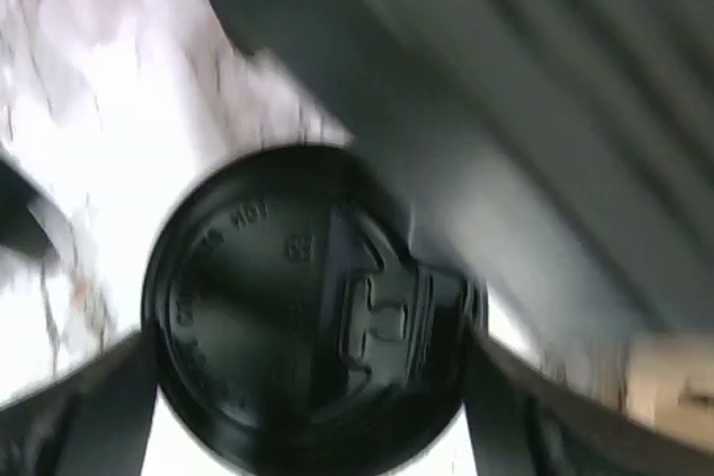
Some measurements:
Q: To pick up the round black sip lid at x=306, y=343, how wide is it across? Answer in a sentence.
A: To grasp the round black sip lid at x=306, y=343, the gripper must open about 8.2cm.
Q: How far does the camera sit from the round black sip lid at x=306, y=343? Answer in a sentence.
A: The camera depth at the round black sip lid at x=306, y=343 is 14.6cm.
